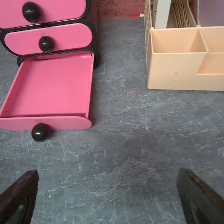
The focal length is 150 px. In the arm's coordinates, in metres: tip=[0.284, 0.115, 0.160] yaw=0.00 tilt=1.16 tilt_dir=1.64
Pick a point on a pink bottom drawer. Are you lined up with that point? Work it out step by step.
Pink bottom drawer: pixel (50, 92)
Spot straight below the gripper: (121, 205)
Error right in the image ≈ -0.146 m
Error up in the image ≈ 0.193 m
Image right, in the arm's axes = (cos(yaw), sin(yaw)) = (cos(0.00), sin(0.00)) = (1.000, 0.000)
Image up, in the arm's axes = (-sin(yaw), cos(yaw)) = (0.000, 1.000)
Move = error right × image right + error up × image up = -0.146 × (1.000, 0.000) + 0.193 × (0.000, 1.000) = (-0.146, 0.193) m
New position = tip + move = (0.284, 0.115) + (-0.146, 0.193) = (0.138, 0.308) m
Length of the move = √((-0.146)² + 0.193²) = 0.242 m
Lined up (within 0.02 m)? 0.242 ≥ 0.02, so no
